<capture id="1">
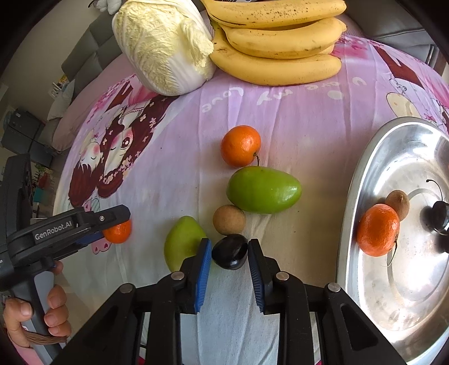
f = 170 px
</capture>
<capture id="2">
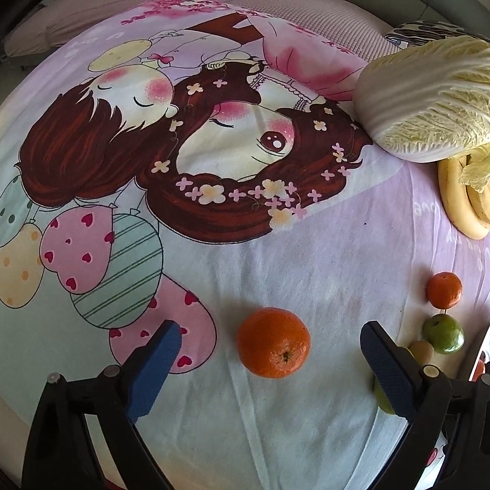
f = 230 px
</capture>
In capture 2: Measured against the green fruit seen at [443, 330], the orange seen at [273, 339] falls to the left in the image.
